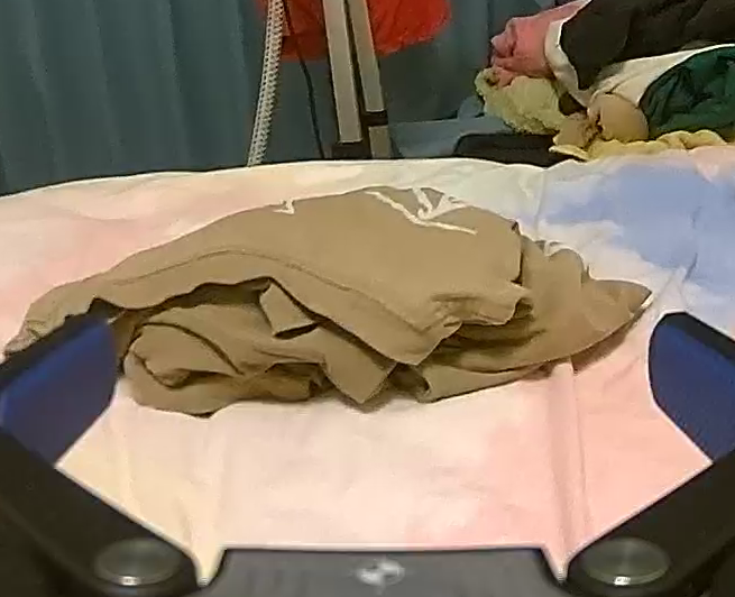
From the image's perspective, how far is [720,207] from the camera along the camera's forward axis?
59.2 centimetres

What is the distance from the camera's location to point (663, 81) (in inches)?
46.78

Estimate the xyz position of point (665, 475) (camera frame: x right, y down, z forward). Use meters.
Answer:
(0.134, 0.085, 0.360)

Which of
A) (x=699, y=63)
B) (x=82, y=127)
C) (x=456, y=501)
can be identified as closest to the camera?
(x=456, y=501)

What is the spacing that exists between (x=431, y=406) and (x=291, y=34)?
0.986 m

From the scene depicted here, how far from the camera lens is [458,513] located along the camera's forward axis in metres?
0.360

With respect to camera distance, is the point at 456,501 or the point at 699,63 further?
the point at 699,63

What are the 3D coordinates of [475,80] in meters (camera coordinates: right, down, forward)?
(0.204, -0.409, 1.525)

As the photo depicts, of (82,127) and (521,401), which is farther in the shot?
(82,127)

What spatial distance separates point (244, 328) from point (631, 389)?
0.210 m

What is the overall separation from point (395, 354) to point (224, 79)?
1.514 metres

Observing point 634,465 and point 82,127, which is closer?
point 634,465

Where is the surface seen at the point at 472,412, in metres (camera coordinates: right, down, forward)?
(0.054, 0.060, 0.430)

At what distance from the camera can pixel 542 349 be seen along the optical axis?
1.474 ft

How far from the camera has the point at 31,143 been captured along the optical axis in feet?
6.404

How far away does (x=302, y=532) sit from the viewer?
1.182 feet

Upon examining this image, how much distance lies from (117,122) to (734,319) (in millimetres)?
1697

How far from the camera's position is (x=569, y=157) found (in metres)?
1.281

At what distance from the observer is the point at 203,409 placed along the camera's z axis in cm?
46.2

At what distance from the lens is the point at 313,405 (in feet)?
1.493

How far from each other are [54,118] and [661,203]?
5.522 ft

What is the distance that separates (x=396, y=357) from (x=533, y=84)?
1.098 meters

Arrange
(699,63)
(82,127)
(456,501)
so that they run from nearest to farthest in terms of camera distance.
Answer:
(456,501)
(699,63)
(82,127)
